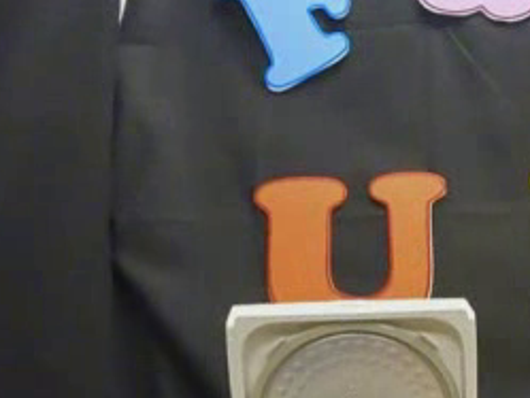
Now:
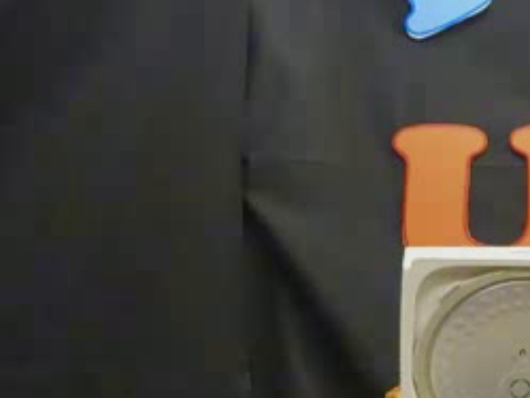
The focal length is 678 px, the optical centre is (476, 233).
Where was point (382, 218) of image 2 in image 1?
[246, 274]
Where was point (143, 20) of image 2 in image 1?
[7, 83]
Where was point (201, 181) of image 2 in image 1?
[69, 242]
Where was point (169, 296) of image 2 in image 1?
[44, 356]
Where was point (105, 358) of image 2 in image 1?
out of view
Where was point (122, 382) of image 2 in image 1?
out of view
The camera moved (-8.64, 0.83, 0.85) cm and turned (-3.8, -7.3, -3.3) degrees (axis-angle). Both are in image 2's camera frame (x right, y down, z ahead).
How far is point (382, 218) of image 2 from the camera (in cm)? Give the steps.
In image 1: (246, 274)
Lens distortion: too large to triangulate
Depth ≈ 112.1 cm
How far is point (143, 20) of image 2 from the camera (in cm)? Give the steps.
In image 1: (7, 83)
Lens distortion: too large to triangulate
Depth ≈ 87.8 cm
